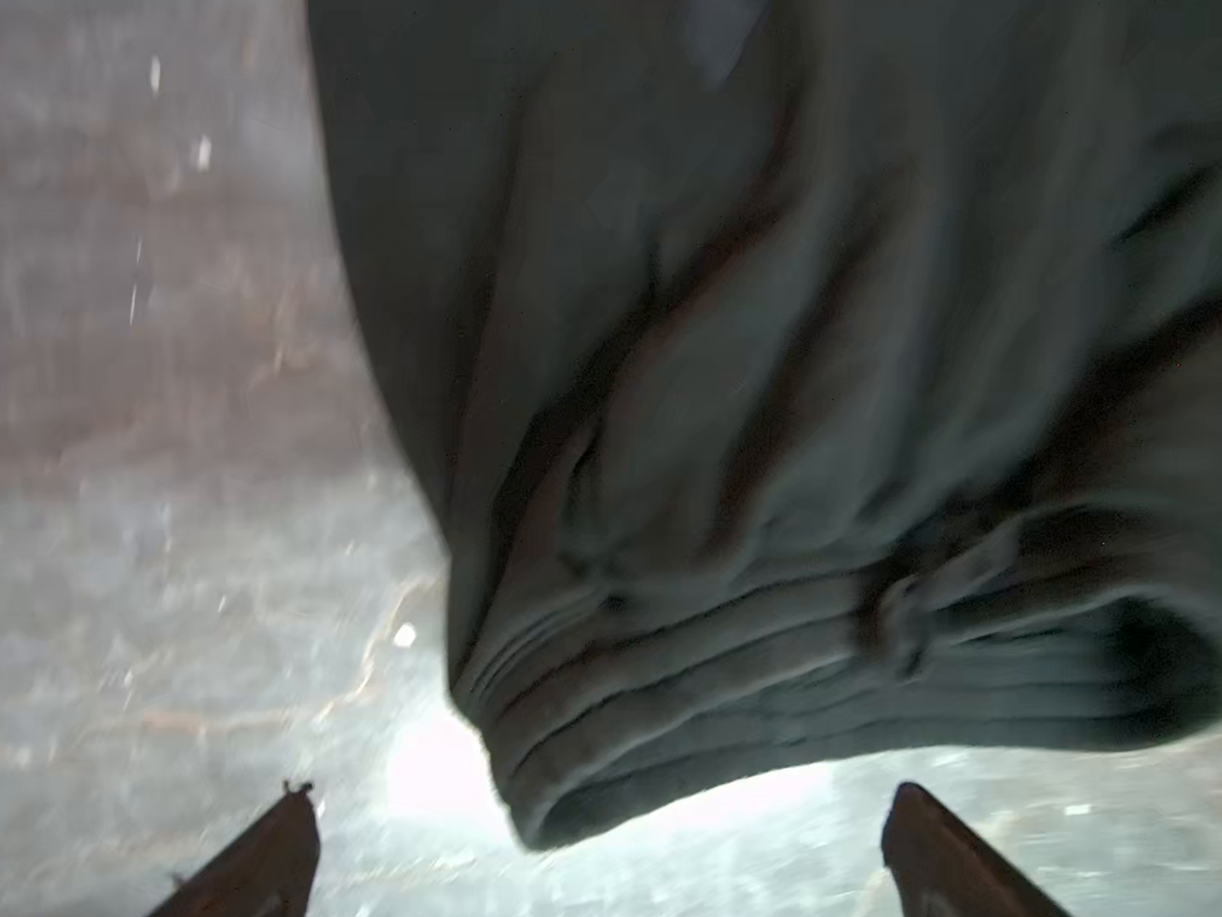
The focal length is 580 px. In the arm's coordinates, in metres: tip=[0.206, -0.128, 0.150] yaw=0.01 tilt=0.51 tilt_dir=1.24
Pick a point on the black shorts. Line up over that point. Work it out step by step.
Black shorts: at (810, 382)
Going straight down, the gripper lands at: (541, 658)
Gap right in the image ≈ 0.097 m
Gap up in the image ≈ 0.088 m
Image right, in the arm's axes = (cos(yaw), sin(yaw)) = (cos(0.01), sin(0.01)) = (1.000, 0.010)
Image up, in the arm's axes = (-sin(yaw), cos(yaw)) = (-0.010, 1.000)
Move = gap right × image right + gap up × image up = 0.097 × (1.000, 0.010) + 0.088 × (-0.010, 1.000) = (0.096, 0.089) m
Goal = tip + move = (0.206, -0.128) + (0.096, 0.089) = (0.302, -0.039) m
Length of the move = √(0.096² + 0.089²) = 0.131 m
Lined up before moving (within 0.02 m)? 0.131 ≥ 0.02, so no
